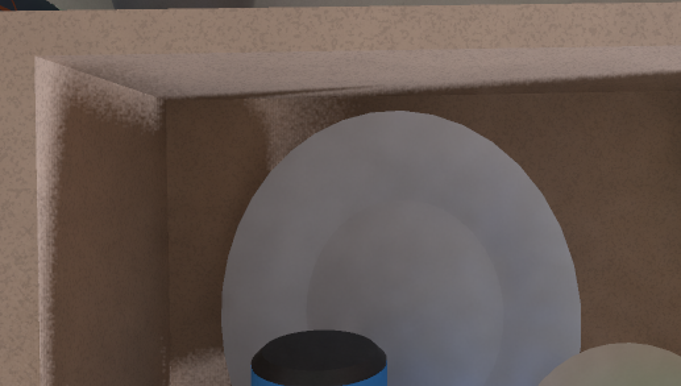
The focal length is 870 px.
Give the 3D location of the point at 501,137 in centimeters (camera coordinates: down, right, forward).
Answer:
(-2.8, 8.2, 43.9)

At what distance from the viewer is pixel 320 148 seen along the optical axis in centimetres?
41.1

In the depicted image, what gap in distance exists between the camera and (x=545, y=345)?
1.148 ft

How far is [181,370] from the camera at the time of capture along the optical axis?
448 millimetres

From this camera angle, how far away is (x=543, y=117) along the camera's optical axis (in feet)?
1.435

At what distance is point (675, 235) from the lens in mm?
436

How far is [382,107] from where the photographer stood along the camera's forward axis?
0.441 metres

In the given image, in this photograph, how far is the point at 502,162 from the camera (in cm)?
36.0

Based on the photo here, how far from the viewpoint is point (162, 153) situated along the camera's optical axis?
43.8 centimetres

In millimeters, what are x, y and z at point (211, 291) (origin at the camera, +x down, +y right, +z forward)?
(49, -64, 447)

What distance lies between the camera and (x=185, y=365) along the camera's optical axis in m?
0.448
